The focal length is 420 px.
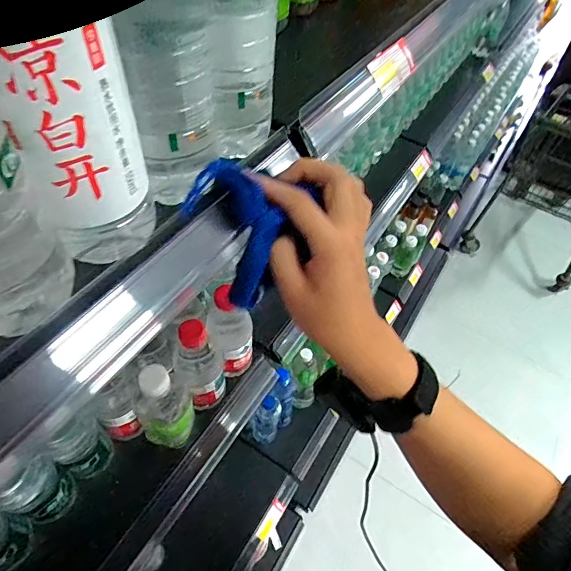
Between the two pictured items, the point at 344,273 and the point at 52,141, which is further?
the point at 344,273

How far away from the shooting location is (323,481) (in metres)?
1.34

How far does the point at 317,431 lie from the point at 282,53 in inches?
35.58

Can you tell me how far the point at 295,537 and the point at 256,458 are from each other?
403 mm

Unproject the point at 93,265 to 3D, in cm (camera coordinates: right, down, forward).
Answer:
(-11.8, -1.2, 25.9)

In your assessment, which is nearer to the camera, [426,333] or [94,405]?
[94,405]

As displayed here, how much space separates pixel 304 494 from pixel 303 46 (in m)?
1.24

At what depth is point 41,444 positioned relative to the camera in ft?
1.52

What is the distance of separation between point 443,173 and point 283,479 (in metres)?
1.27

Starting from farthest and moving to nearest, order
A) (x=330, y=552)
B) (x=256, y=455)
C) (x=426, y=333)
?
(x=426, y=333)
(x=330, y=552)
(x=256, y=455)

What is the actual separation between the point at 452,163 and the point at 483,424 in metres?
1.51

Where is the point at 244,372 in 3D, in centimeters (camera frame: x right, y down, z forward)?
(-6.1, 13.0, 63.6)

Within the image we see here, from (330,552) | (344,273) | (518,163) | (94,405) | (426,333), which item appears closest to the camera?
(344,273)

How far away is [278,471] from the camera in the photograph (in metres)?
1.09

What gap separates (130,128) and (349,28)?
0.54 meters

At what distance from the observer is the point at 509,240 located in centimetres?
195.2

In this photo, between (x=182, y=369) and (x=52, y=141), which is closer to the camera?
(x=52, y=141)

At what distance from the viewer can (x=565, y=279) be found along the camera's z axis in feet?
6.18

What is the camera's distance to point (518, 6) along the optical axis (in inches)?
77.45

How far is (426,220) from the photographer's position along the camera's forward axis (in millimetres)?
1506

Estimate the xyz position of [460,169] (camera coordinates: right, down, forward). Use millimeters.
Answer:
(706, -467, 1706)

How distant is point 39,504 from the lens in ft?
1.52

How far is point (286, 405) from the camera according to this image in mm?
1110
